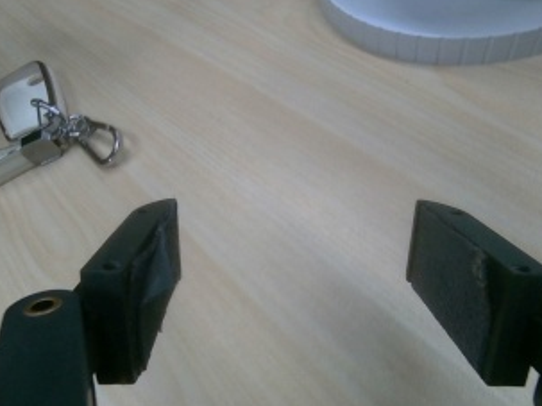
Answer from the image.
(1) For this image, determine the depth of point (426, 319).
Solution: 13.4cm
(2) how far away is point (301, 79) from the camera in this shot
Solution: 20.6cm
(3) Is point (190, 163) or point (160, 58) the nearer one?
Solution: Point (190, 163)
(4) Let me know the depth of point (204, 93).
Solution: 21.8cm
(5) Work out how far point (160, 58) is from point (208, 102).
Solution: 6.2cm
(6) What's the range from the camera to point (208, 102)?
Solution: 21.4cm
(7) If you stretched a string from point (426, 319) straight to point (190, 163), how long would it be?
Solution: 12.6cm
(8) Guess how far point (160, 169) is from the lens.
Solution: 19.7cm
